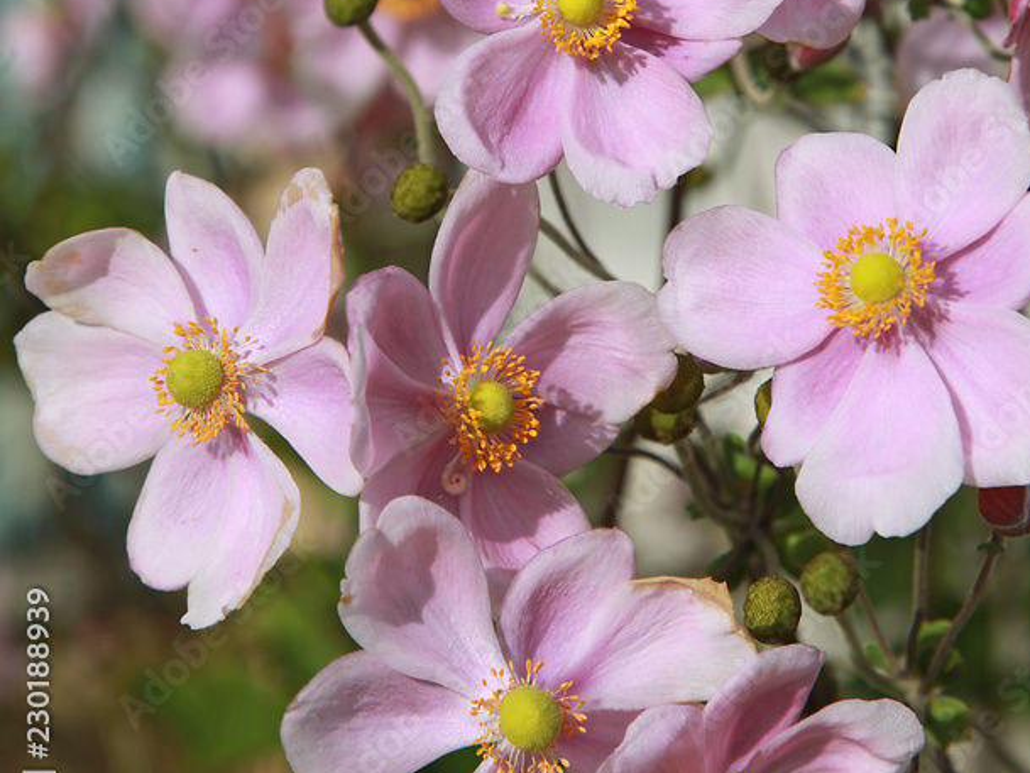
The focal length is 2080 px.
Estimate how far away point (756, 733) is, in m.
0.256
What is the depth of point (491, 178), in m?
0.267
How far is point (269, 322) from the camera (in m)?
0.279
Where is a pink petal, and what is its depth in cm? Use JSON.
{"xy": [883, 450], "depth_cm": 25.6}
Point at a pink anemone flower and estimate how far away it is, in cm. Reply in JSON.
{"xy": [892, 310], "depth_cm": 26.7}
